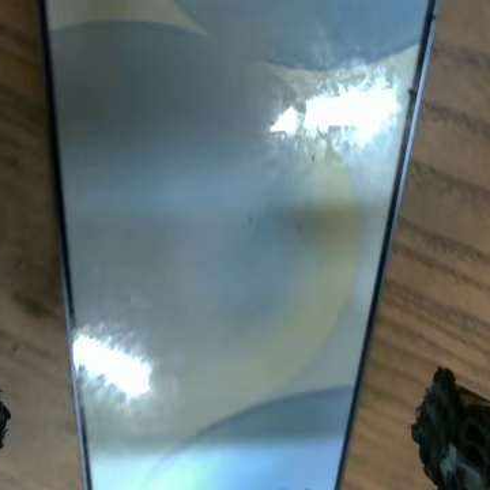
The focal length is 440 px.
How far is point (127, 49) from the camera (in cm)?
8.5
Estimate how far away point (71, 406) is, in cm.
12.5
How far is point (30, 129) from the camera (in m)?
0.096
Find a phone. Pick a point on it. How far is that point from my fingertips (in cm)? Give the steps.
Where the fingertips would meet: at (214, 402), depth ≈ 9.5 cm
Phone: at (234, 104), depth ≈ 9.0 cm
Ahead = object depth - fingertip depth = 9.0 - 9.5 = -0.5 cm
Right of the fingertips ≈ 0.4 cm
Down from the fingertips ≈ -6.2 cm
Straight-line distance = √(ahead² + right² + down²) = √((-0.5)² + 0.4² + (-6.2)²) = 6.2 cm
